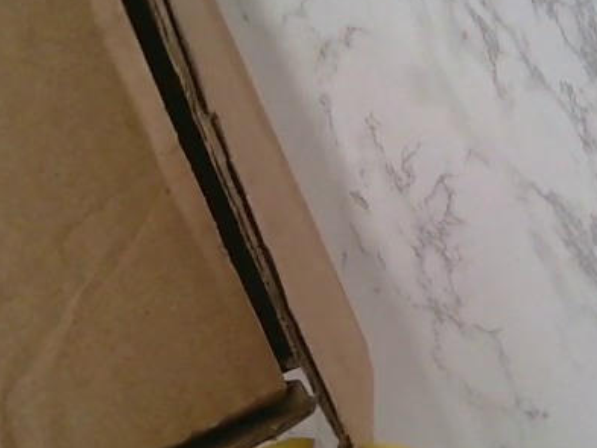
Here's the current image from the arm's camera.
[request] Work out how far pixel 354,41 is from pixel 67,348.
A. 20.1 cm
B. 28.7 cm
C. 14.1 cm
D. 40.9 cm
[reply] B
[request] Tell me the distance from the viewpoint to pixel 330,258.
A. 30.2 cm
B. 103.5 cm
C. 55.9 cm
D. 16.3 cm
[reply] A
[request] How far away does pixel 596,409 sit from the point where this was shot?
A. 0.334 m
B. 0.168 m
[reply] A
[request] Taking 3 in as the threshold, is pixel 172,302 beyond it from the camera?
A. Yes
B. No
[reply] A
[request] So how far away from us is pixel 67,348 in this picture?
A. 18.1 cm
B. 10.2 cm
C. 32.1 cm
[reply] B
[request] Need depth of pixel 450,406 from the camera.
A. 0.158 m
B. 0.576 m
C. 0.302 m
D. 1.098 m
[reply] C
